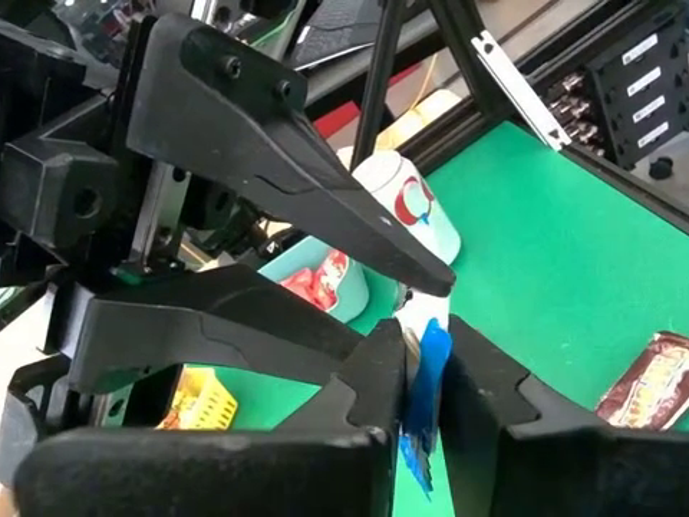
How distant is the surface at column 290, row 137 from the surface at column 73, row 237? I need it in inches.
Roughly 2 in

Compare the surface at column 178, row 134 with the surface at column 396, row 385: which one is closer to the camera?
The surface at column 396, row 385

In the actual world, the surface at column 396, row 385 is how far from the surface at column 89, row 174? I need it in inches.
Roughly 3 in

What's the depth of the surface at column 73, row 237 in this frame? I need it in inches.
Roughly 4 in

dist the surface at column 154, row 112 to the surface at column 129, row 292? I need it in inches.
Roughly 2 in

